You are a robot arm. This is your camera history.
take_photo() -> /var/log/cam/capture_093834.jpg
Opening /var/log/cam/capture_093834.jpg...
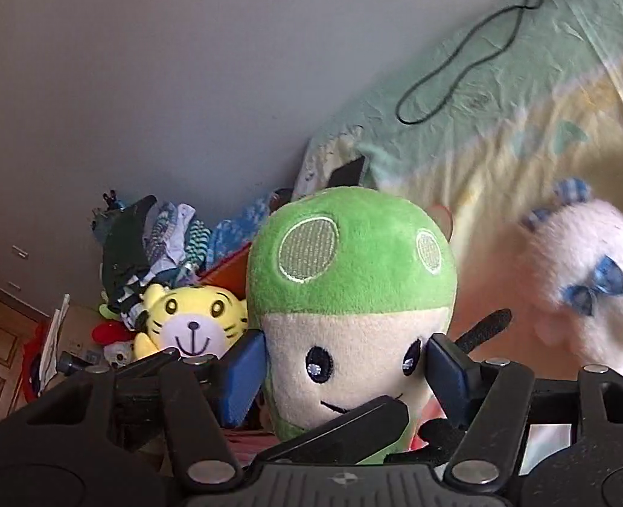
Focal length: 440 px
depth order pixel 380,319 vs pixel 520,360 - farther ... pixel 520,360
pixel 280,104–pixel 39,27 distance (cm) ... 54
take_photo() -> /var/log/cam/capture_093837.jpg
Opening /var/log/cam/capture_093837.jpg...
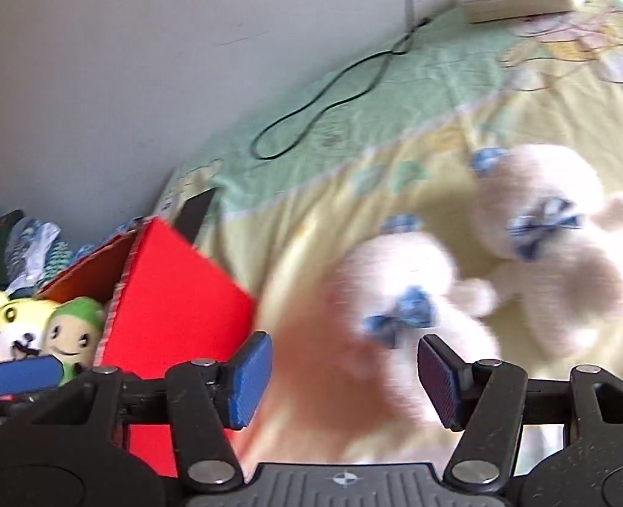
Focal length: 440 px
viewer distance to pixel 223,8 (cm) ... 59
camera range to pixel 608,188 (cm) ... 26
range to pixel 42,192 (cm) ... 92
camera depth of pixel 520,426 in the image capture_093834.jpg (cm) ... 7
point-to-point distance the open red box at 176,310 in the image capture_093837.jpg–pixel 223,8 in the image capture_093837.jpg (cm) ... 48
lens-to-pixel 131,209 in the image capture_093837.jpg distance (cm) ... 93
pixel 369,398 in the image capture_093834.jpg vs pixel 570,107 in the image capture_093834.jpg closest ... pixel 369,398 in the image capture_093834.jpg
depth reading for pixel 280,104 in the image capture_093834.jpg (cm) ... 80
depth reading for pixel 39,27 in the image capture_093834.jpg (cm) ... 71
